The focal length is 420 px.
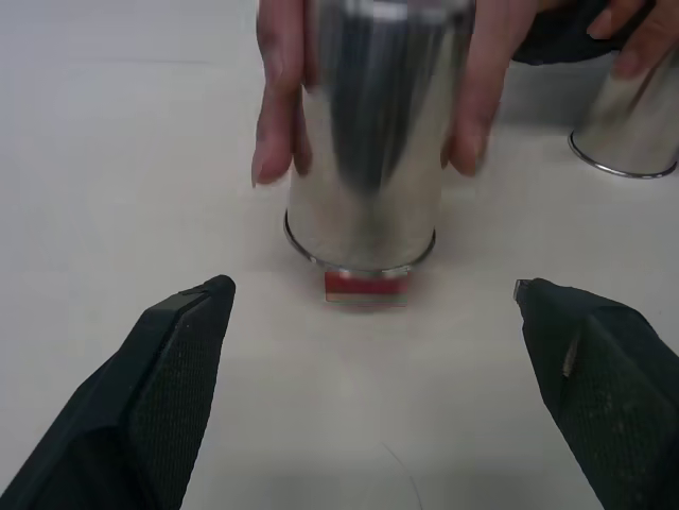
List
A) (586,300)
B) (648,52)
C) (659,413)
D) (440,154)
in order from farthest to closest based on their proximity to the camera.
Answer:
(648,52)
(440,154)
(586,300)
(659,413)

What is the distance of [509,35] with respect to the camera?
0.13 m

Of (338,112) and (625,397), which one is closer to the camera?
(625,397)

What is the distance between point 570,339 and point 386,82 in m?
0.08

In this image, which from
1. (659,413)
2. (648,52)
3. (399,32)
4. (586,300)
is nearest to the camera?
(659,413)

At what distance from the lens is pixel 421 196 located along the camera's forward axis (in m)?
0.14

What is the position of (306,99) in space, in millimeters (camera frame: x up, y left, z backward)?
(47, 10, -125)

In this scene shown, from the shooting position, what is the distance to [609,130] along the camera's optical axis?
231 millimetres

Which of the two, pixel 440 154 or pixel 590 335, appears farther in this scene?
pixel 440 154

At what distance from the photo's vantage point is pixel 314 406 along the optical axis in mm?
134

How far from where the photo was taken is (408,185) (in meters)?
0.13

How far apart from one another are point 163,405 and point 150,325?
14 mm

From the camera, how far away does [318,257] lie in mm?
154

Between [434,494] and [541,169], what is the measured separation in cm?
19.3

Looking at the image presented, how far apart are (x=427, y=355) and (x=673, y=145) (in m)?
0.19

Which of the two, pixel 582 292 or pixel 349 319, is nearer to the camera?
pixel 582 292

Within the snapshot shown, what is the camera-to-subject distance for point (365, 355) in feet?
0.50

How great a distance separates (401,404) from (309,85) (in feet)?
0.34

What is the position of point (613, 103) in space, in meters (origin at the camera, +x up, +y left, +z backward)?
(0.083, -0.149, -0.224)

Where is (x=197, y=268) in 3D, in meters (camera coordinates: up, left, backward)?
(-0.005, 0.060, -0.177)

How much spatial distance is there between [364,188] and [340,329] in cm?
5.7

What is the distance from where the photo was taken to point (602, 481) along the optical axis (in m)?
0.07

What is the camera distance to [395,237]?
0.14 metres
